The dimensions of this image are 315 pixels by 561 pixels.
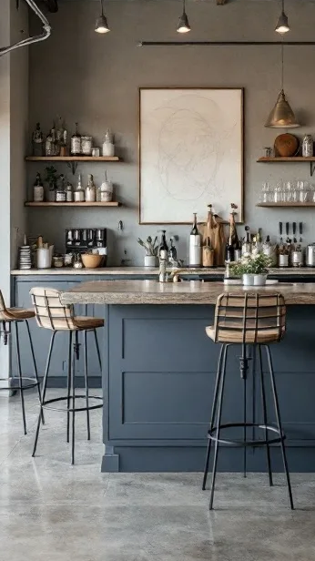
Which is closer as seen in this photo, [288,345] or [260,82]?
[288,345]

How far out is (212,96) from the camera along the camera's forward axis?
7791 millimetres

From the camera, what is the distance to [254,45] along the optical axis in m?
7.79

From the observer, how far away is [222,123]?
7.81 meters

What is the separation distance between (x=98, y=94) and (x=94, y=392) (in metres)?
3.07

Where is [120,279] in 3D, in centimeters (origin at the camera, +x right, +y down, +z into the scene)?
(-35, -1, 732)

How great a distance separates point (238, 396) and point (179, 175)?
11.9 ft

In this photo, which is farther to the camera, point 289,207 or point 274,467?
point 289,207

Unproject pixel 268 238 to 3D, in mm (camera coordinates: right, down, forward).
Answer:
(1136, -436, 7860)

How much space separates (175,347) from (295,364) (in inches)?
29.3

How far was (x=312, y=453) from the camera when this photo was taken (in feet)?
15.6

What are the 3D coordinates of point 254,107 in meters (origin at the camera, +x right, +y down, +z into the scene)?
(1.00, -1.78, 7.82)

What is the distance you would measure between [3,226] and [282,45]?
11.1 ft

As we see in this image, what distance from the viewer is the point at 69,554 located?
11.8 feet

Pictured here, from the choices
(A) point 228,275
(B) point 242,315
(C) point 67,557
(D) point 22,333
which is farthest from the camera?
(D) point 22,333

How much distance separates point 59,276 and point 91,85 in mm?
2102

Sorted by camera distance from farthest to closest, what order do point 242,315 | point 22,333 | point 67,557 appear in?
point 22,333
point 242,315
point 67,557

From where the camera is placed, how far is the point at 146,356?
15.6 feet

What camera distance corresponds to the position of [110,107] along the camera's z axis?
7869 millimetres

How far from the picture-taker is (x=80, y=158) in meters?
7.61

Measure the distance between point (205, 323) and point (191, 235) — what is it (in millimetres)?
3090

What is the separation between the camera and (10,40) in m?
6.90

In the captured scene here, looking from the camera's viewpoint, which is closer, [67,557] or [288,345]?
[67,557]
